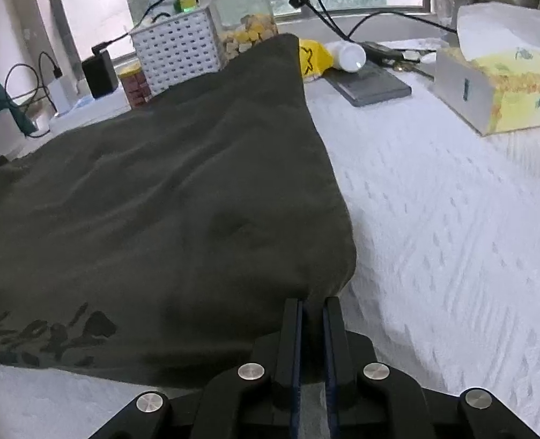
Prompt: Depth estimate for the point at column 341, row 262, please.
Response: Roughly 138mm.

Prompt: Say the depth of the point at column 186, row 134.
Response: 280mm from the camera.

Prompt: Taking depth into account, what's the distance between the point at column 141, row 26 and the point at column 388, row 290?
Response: About 367mm, straight-line.

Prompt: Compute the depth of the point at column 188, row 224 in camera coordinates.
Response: It's about 195mm away.

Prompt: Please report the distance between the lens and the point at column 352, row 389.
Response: Approximately 70mm.

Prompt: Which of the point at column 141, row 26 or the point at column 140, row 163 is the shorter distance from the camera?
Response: The point at column 140, row 163 is closer to the camera.

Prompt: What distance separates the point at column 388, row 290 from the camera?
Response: 151mm, roughly.

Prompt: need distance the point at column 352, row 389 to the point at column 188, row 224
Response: ~147mm

